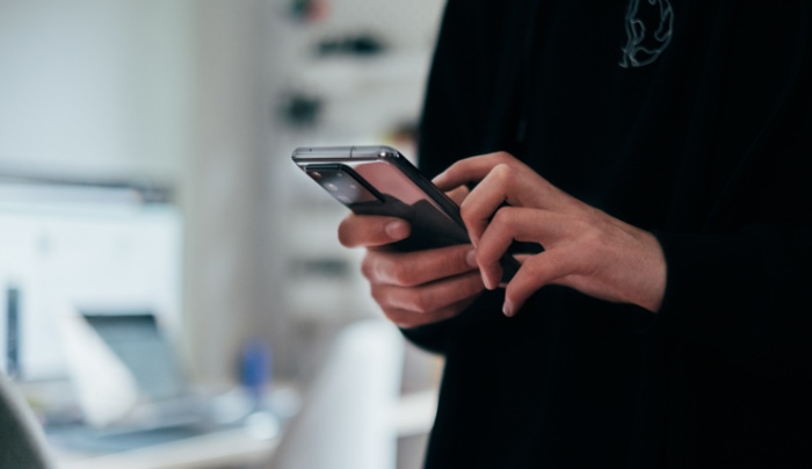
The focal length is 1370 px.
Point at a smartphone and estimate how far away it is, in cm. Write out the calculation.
Pixel: (390, 193)
Endpoints: (297, 149), (517, 265)
Size in pixels = √((517 - 297)² + (265 - 149)²) = 249 px
True size ≈ 13.5 cm
Distance from the camera = focal length × true size / size in pixels = 1370 × 13.5 / 249 = 74.3 cm
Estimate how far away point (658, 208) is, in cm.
76.1
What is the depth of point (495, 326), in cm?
82.5
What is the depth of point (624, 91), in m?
0.780
